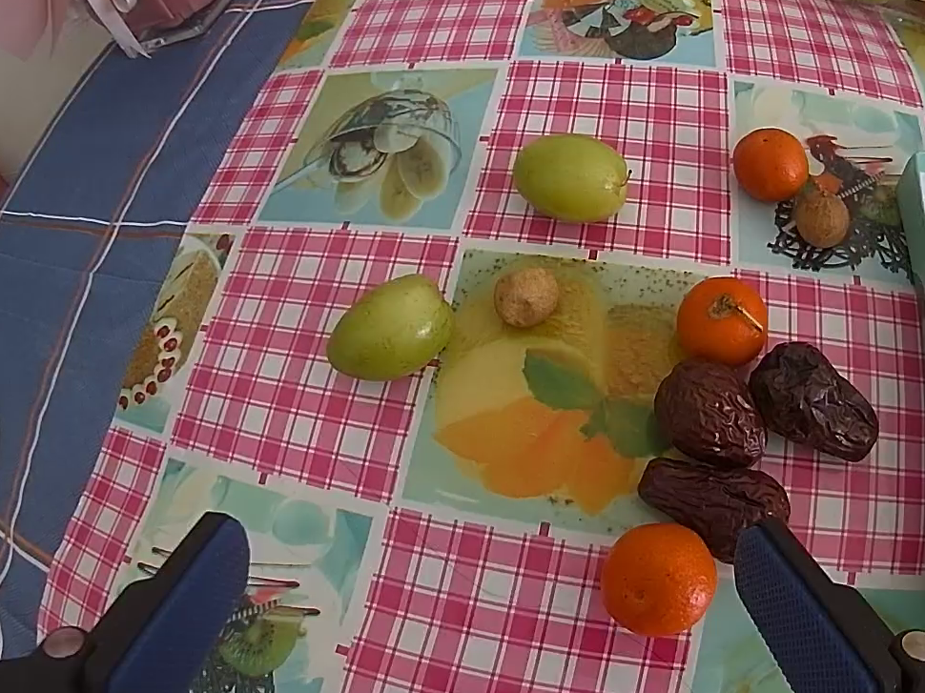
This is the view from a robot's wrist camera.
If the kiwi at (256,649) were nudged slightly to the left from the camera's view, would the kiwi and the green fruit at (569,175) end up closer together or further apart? further apart
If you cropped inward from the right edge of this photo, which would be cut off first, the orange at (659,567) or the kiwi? the orange
